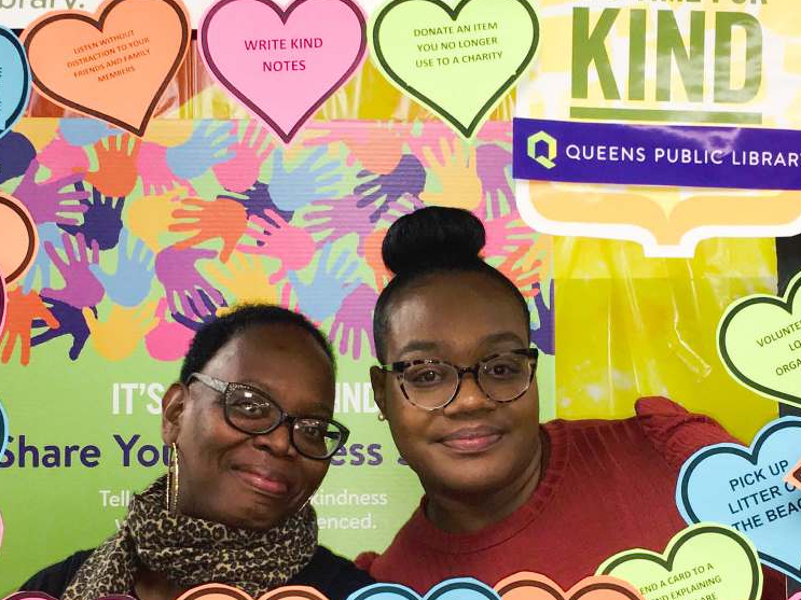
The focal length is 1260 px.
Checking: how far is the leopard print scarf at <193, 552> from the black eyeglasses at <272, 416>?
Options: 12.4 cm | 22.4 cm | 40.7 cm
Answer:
12.4 cm
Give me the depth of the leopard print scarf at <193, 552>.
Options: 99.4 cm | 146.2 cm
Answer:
99.4 cm
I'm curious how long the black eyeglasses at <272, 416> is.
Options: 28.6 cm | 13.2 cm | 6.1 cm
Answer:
13.2 cm
